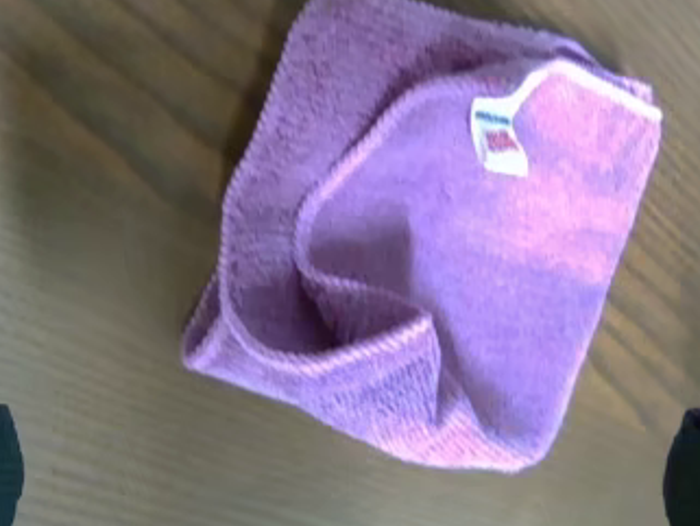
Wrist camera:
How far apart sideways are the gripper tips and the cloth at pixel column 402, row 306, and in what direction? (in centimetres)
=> right: 1.9 cm
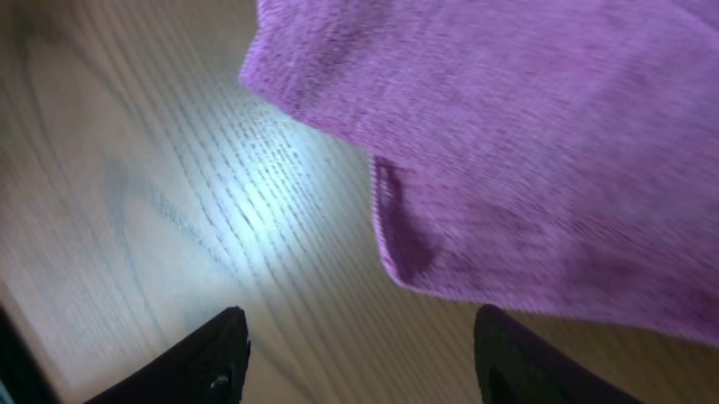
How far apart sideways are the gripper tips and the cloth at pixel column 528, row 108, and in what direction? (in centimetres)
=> right: 6.5 cm
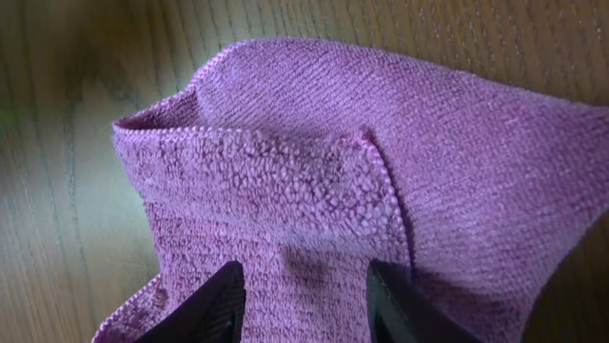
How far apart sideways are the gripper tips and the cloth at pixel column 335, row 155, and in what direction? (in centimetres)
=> right: 1.0 cm
